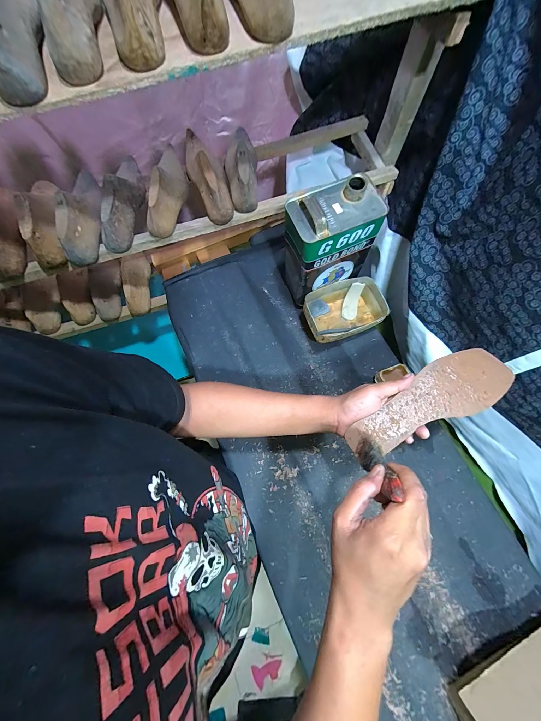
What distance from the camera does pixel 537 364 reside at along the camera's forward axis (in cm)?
49.4

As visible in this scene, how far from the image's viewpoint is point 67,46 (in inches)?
11.27

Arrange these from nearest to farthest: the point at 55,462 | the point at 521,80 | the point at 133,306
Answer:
the point at 55,462 → the point at 521,80 → the point at 133,306

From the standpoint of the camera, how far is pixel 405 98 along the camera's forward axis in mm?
496

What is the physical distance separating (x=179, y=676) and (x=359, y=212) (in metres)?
0.609

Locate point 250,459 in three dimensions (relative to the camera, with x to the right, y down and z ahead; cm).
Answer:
(-4.2, 21.3, 55.8)

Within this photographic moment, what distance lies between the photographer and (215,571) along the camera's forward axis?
27.7 centimetres

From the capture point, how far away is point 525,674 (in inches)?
14.67

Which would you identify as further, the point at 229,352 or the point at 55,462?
the point at 229,352

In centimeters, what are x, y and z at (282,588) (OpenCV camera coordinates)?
(2.3, 42.7, 48.5)

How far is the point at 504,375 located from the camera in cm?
37.0

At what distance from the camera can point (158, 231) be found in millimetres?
513

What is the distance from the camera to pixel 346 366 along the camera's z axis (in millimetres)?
629

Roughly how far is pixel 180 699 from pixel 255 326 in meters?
0.573

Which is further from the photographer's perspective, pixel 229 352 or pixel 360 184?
pixel 229 352

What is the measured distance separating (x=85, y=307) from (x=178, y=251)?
0.281 meters

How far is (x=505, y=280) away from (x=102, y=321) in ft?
2.993

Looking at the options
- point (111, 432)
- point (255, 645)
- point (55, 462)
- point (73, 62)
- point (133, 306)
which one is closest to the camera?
point (55, 462)

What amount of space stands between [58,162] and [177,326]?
599mm

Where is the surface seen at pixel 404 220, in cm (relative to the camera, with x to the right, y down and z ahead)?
(34.2, -35.7, 65.8)

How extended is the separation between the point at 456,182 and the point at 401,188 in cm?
17.1

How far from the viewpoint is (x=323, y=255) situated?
0.490 meters

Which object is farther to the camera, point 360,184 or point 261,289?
point 261,289
